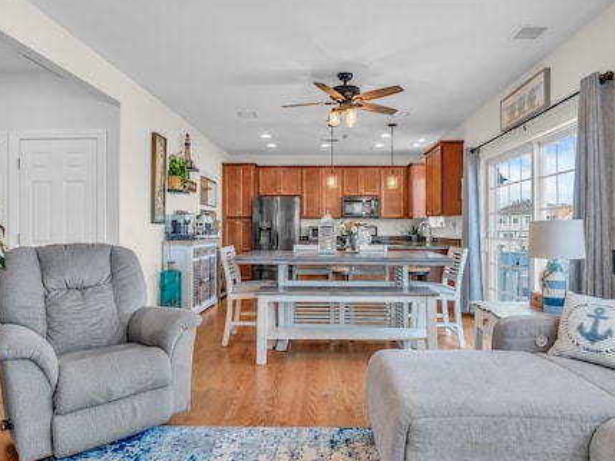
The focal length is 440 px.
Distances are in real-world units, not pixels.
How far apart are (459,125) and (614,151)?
336 centimetres

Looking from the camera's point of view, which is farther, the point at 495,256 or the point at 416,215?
the point at 416,215

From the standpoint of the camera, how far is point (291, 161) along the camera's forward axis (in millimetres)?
8508

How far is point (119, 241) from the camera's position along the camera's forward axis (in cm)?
416

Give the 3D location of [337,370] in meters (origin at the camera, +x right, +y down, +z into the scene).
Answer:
(0.24, 1.11, 3.48)

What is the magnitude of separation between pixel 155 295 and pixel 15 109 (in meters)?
2.32

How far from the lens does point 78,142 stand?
13.9 feet

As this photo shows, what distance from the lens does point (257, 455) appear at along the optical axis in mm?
2155

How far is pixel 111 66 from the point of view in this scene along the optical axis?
157 inches

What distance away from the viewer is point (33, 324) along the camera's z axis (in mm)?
2368

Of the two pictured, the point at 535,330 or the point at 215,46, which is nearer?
the point at 535,330

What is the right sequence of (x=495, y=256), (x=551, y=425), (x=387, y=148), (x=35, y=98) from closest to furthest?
(x=551, y=425) → (x=35, y=98) → (x=495, y=256) → (x=387, y=148)

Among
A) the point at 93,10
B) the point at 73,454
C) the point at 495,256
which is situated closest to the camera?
the point at 73,454

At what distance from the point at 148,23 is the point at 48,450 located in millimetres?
2756

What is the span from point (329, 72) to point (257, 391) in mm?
2817

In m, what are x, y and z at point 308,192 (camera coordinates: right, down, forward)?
(0.03, -0.72, 8.25)

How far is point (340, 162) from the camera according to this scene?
8.43 meters

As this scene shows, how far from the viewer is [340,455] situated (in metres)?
2.15

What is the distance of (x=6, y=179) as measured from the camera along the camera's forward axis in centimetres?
428

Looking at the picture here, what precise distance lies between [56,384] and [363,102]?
3224 mm

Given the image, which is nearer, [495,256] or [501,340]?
[501,340]

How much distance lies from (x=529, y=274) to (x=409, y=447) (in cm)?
324

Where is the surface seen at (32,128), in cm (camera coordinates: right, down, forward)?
(-266, -99, 428)
